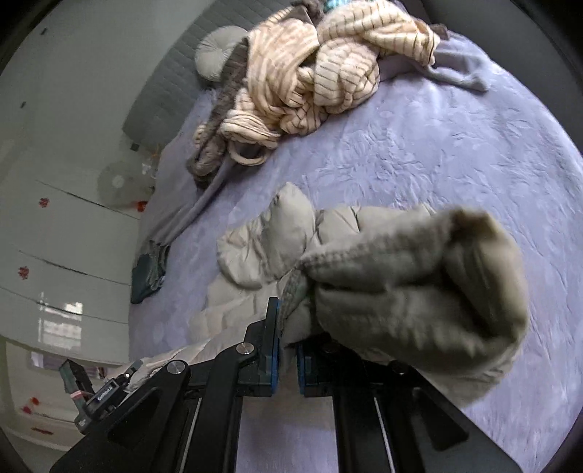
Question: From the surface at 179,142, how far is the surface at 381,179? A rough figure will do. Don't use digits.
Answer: one thousand three hundred thirty-four millimetres

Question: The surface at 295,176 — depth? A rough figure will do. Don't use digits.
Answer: four hundred sixty-one millimetres

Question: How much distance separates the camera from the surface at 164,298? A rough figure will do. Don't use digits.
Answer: seven hundred thirty-one millimetres

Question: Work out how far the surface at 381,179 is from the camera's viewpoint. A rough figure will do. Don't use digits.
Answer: three hundred nineteen millimetres

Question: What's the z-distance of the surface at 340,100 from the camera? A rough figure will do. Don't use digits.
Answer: three hundred ninety-three millimetres

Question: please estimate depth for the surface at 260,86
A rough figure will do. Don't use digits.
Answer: four hundred six millimetres

